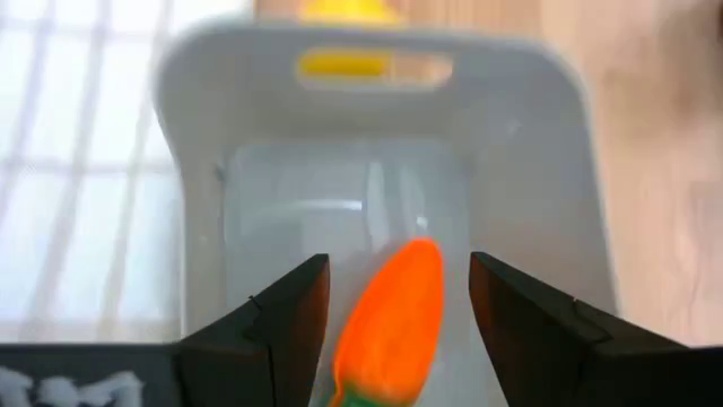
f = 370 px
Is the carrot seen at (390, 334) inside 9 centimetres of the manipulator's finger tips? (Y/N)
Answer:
Y
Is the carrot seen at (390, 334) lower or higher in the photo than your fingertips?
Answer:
lower
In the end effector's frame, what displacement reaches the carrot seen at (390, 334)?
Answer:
0.1 centimetres right, then 4.8 centimetres down, then 2.7 centimetres forward
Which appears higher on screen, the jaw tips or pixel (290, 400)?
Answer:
the jaw tips
